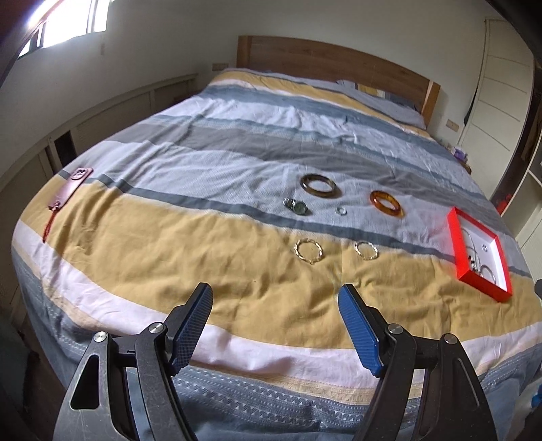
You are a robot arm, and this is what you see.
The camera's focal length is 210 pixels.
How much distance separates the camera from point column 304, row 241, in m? The depth is 0.304 m.
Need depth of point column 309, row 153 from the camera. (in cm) It's roughly 51.2 cm from the lens.
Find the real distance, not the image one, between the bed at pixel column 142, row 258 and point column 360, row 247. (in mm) Best guess: 326 mm.
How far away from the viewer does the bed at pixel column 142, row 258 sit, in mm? It's roughly 250 mm from the lens.
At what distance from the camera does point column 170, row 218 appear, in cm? I'd say 30.2 cm.
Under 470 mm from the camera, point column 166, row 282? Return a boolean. true
